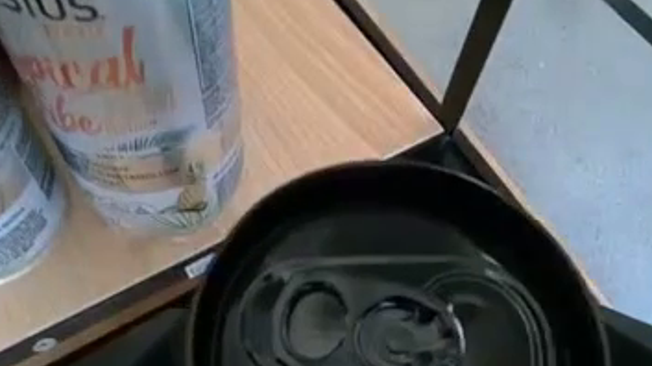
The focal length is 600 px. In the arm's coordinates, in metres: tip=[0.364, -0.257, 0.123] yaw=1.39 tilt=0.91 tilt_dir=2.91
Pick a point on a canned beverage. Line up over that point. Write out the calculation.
Canned beverage: pixel (398, 353)
Going straight down, the gripper lands at: (377, 344)
Error right in the picture ≈ 0.002 m
Error up in the picture ≈ -0.006 m
Picture right, in the arm's axes = (cos(yaw), sin(yaw)) = (cos(1.39), sin(1.39)) = (0.180, 0.984)
Picture up, in the arm's axes = (-sin(yaw), cos(yaw)) = (-0.984, 0.180)
Move = error right × picture right + error up × picture up = 0.002 × (0.180, 0.984) + (-0.006) × (-0.984, 0.180) = (0.006, 0.001) m
Goal = tip + move = (0.364, -0.257) + (0.006, 0.001) = (0.370, -0.256) m
Distance to move = √(0.006² + 0.001²) = 0.006 m
Lined up to begin with (within 0.02 m)? 0.006 < 0.02, so yes
